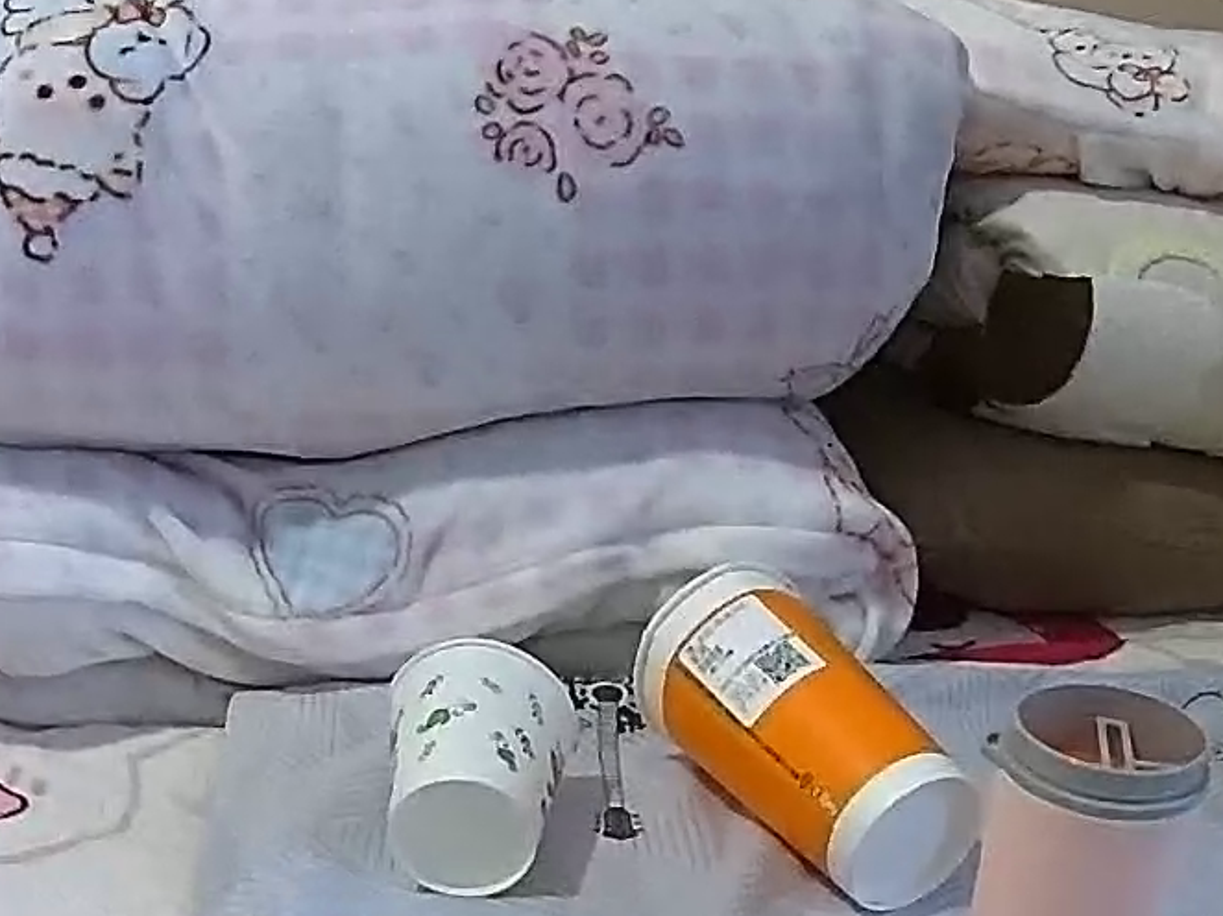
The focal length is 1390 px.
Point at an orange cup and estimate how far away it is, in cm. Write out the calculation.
Location: (752, 686)
Opposite edges: (668, 600), (946, 878)
Span in pixels = sqrt((946 - 668)^2 + (878 - 600)^2) = 393 px
Physical span ≈ 15.3 cm
Depth = focal length * physical span / span in pixels = 1390 * 15.3 / 393 = 54.1 cm
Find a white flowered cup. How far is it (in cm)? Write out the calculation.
Location: (475, 710)
Opposite edges: (395, 766), (563, 768)
Span in pixels = sqrt((563 - 395)^2 + (768 - 766)^2) = 168 px
Physical span ≈ 6.1 cm
Depth = focal length * physical span / span in pixels = 1390 * 6.1 / 168 = 50.5 cm
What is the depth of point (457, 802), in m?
0.462
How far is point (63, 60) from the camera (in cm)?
49.4
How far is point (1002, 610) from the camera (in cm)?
79.3
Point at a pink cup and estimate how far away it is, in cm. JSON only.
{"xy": [1101, 769], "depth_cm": 35.8}
